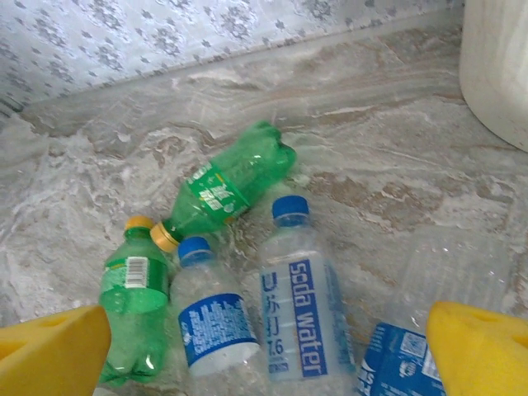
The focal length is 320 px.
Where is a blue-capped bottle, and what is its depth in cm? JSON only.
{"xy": [308, 342], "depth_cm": 20.8}
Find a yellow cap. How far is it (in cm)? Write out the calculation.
Location: (160, 235)
Endpoints: (153, 227), (173, 250)
Apparent span = sqrt((173 - 153)^2 + (250 - 227)^2) = 30 px
Actual span: about 2.9 cm
Distance = focal length * actual span / apparent span = 320 * 2.9 / 30 = 30.9 cm
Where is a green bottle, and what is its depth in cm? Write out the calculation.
Location: (232, 181)
Endpoints: (157, 244), (281, 141)
Apparent span = sqrt((281 - 157)^2 + (244 - 141)^2) = 161 px
Actual span: about 15.5 cm
Distance = focal length * actual span / apparent span = 320 * 15.5 / 161 = 30.8 cm
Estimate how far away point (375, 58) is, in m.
0.366
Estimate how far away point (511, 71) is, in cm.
22.2
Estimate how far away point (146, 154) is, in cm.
43.5
